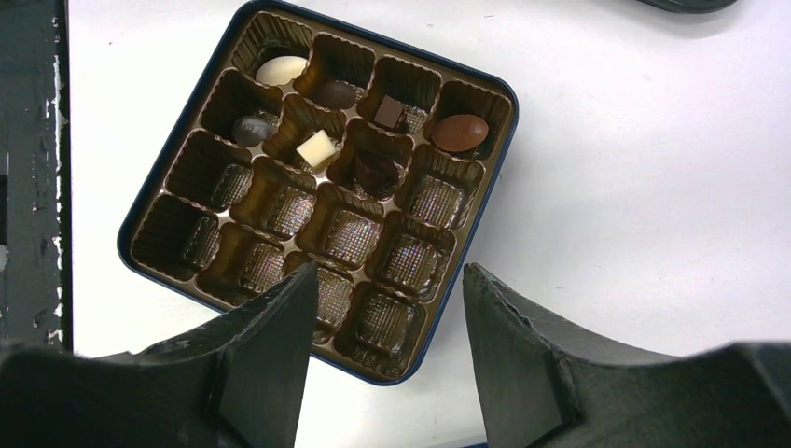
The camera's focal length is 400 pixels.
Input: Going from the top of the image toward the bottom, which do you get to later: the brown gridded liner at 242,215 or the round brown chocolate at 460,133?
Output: The brown gridded liner
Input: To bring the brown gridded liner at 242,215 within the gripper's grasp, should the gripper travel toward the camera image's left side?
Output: Yes
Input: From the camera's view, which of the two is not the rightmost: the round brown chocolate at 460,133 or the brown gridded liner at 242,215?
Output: The brown gridded liner
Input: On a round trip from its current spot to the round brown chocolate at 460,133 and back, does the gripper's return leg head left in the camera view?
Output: Yes
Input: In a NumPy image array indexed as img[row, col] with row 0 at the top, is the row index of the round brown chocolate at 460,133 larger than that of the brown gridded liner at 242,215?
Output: No
